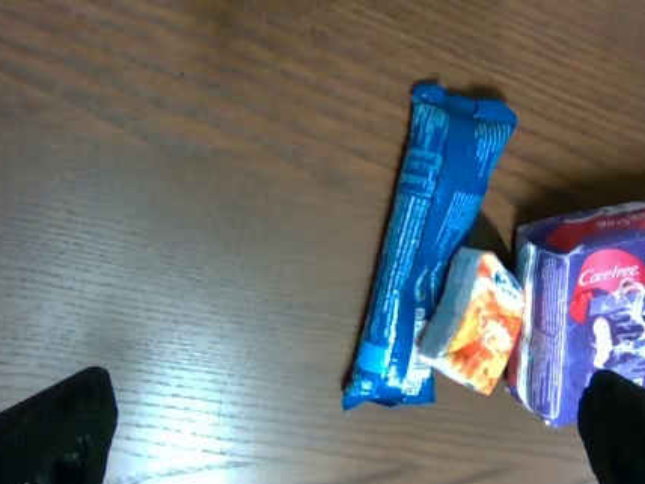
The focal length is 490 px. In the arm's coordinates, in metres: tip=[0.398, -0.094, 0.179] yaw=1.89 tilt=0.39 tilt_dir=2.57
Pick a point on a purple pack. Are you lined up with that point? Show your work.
Purple pack: at (617, 260)
Where the gripper would land: (238, 216)
Offset right in the image ≈ 0.207 m
Offset up in the image ≈ -0.024 m
Image right, in the arm's axes = (cos(yaw), sin(yaw)) = (cos(1.89), sin(1.89)) = (-0.314, 0.949)
Image up, in the arm's axes = (-sin(yaw), cos(yaw)) = (-0.949, -0.314)
Move = offset right × image right + offset up × image up = 0.207 × (-0.314, 0.949) + (-0.024) × (-0.949, -0.314) = (-0.042, 0.204) m
Goal = tip + move = (0.398, -0.094) + (-0.042, 0.204) = (0.356, 0.110) m
Distance to move = √((-0.042)² + 0.204²) = 0.208 m
Lined up (within 0.02 m)? 0.208 ≥ 0.02, so no
